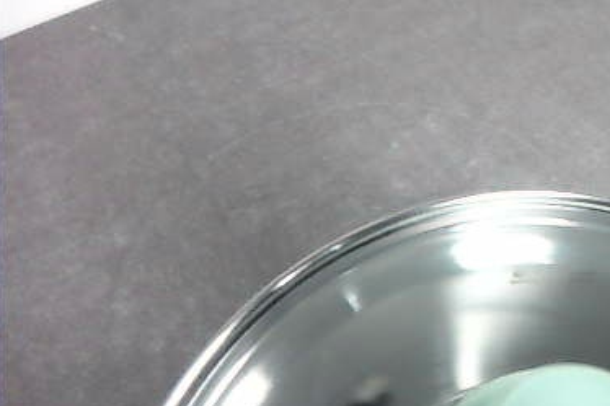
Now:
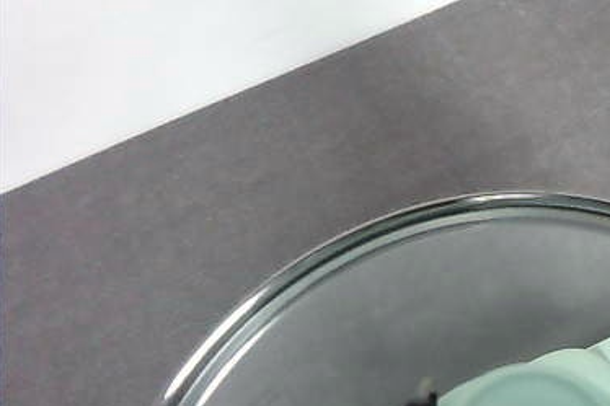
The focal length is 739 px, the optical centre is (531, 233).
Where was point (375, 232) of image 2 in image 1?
moved
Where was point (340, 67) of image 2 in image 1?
out of view
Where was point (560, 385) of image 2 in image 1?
moved
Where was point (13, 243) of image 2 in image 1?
out of view
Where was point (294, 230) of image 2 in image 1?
out of view
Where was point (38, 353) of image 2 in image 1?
out of view
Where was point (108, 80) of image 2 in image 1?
out of view
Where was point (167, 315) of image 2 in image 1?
out of view
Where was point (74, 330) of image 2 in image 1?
out of view
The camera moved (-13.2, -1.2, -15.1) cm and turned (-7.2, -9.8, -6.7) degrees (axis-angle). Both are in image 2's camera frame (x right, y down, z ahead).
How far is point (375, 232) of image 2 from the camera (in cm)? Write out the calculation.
Match in image 1: it moved, so can't triangulate
Depth ≈ 17.2 cm
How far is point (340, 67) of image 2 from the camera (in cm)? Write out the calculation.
Match in image 1: out of view, so can't triangulate
Depth ≈ 56.2 cm
